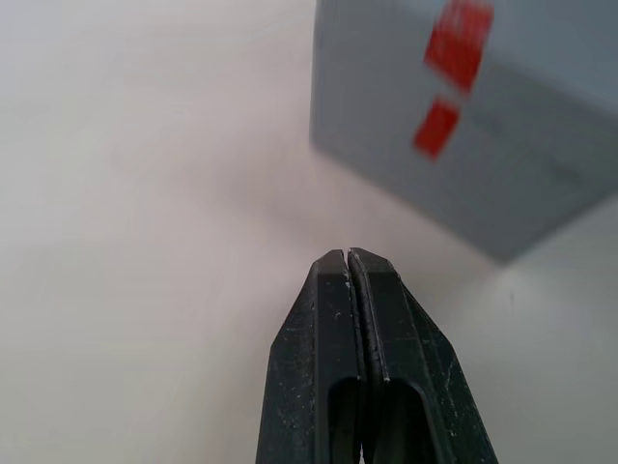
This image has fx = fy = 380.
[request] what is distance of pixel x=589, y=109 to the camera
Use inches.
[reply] Roughly 2.6 inches
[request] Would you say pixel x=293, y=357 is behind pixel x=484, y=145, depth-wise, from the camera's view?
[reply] No
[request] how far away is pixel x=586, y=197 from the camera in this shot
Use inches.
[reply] Roughly 3.1 inches
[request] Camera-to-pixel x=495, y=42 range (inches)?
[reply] Roughly 2.8 inches
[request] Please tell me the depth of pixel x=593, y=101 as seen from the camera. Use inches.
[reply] Roughly 2.6 inches
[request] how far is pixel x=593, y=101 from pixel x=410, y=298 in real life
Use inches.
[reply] Roughly 1.9 inches
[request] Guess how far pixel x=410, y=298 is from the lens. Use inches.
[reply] Roughly 2.8 inches
